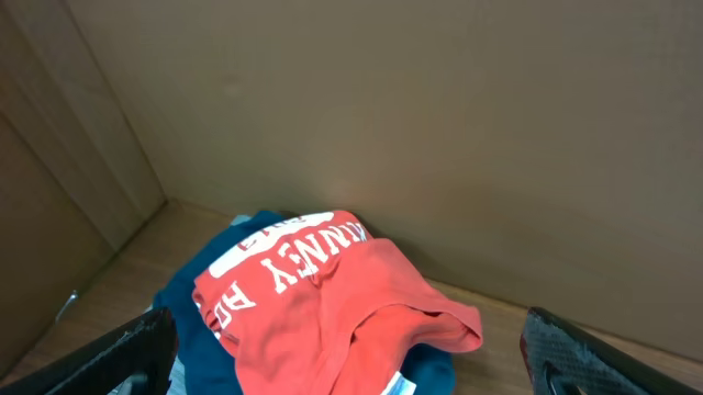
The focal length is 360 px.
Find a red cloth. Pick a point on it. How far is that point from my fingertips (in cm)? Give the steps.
Where the fingertips would meet: at (348, 324), depth ≈ 9.5 cm
Red cloth: at (319, 302), depth ≈ 32.3 cm
Forward = object depth − fingertip depth = 32.3 − 9.5 = 22.8 cm
Right of the fingertips ≈ -2.9 cm
Down from the fingertips ≈ 6.0 cm
Straight-line distance = √(forward² + right² + down²) = √(22.8² + (-2.9)² + 6.0²) = 23.8 cm
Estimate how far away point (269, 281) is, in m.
0.322
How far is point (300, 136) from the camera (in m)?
0.373
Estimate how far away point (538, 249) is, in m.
0.377
